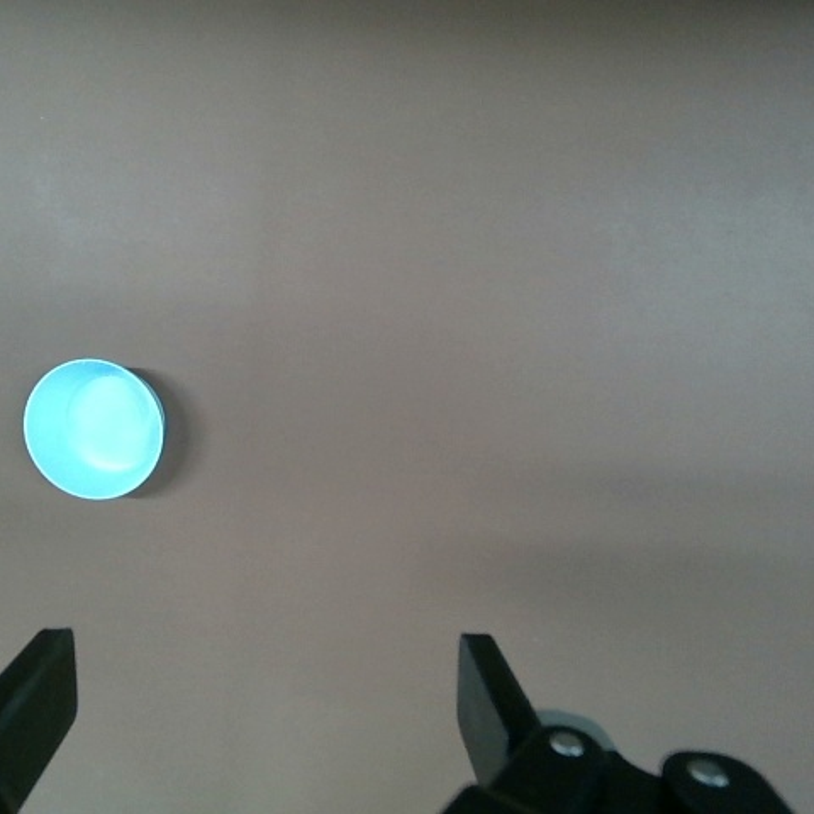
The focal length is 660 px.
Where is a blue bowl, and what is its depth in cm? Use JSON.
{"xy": [94, 428], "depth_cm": 58.1}
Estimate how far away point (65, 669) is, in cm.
14.3
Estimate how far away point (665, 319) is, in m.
0.539
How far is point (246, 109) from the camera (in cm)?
54.1
